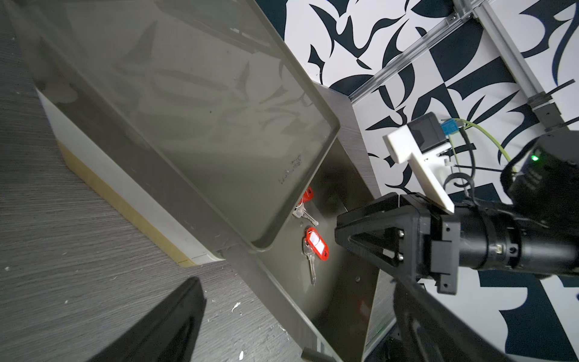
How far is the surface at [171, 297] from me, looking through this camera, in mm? Roughly 78 mm.
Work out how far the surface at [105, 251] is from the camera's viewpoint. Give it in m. Roughly 0.241 m.
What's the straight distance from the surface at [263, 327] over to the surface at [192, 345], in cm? Roughly 27.2 cm.
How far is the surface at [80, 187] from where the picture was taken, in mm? Roughly 245 mm.
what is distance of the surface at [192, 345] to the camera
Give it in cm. Roughly 10.1 cm.
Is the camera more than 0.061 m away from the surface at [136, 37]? Yep.
